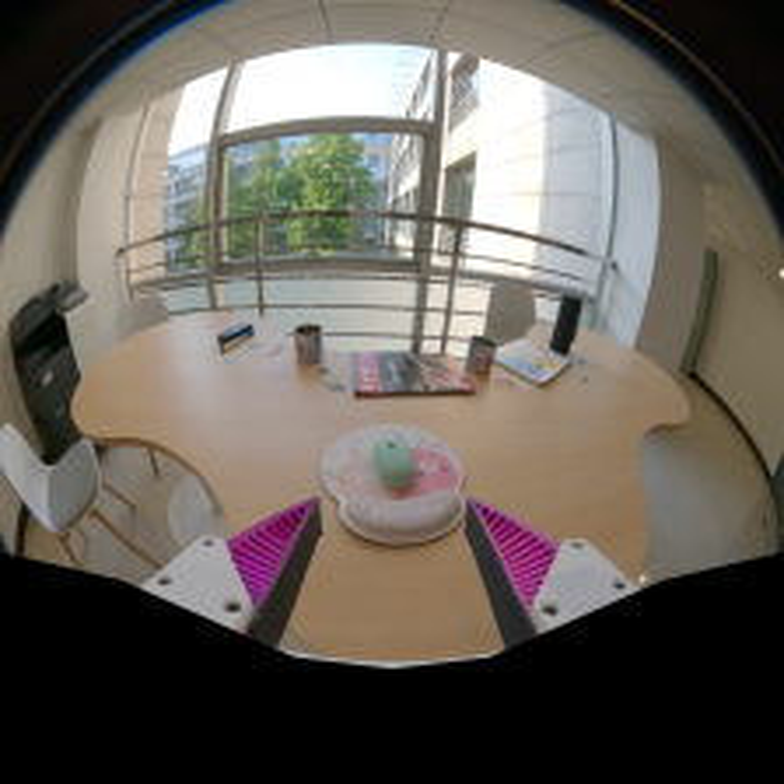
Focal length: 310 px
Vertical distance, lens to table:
14 in
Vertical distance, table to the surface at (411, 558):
0 in
